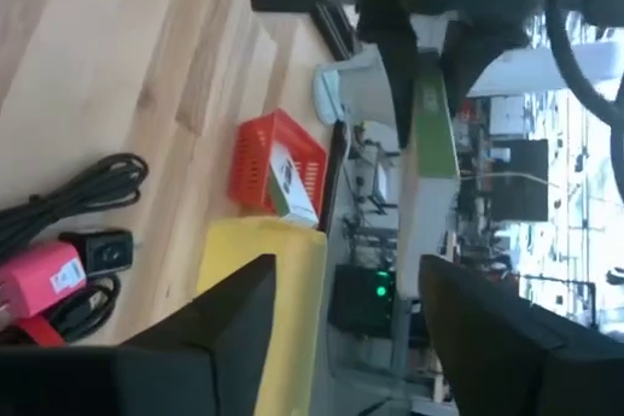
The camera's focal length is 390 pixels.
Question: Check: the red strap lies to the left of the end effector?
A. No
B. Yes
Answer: B.

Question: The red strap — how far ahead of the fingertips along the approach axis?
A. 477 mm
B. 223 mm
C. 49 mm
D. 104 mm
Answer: D.

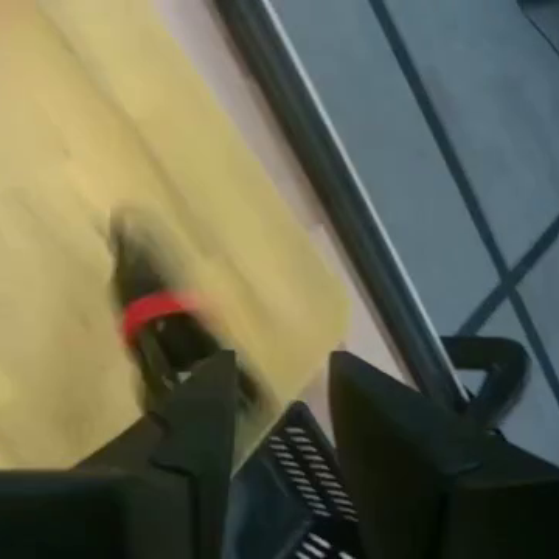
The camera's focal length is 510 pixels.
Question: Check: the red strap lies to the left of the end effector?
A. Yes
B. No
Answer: A.

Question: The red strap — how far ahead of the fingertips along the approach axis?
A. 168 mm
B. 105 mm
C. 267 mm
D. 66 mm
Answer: A.

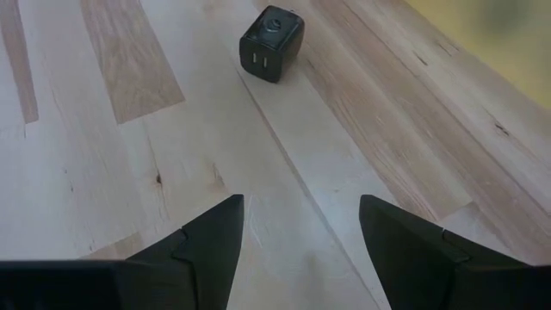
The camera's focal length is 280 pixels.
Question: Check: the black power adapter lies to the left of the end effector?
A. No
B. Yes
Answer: B.

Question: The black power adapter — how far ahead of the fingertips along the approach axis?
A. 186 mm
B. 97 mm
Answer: B.

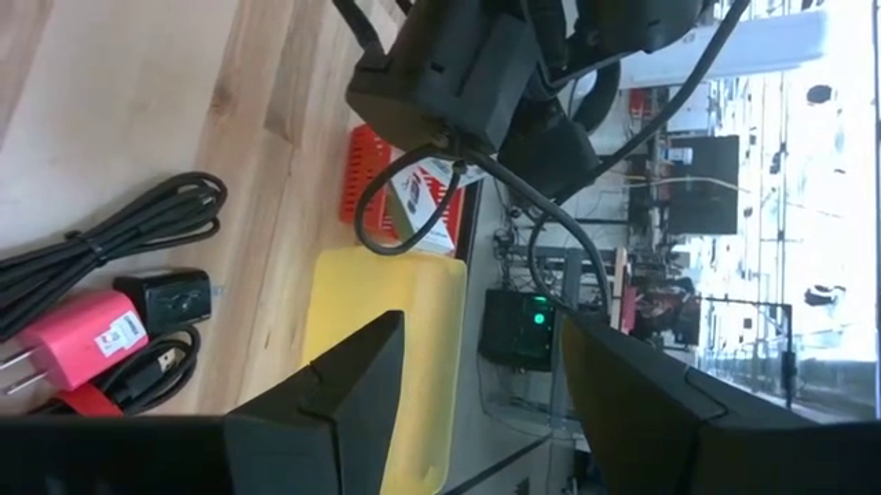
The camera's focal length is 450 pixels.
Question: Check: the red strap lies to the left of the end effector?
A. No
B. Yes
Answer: B.

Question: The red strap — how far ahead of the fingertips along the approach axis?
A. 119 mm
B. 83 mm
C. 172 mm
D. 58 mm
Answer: B.

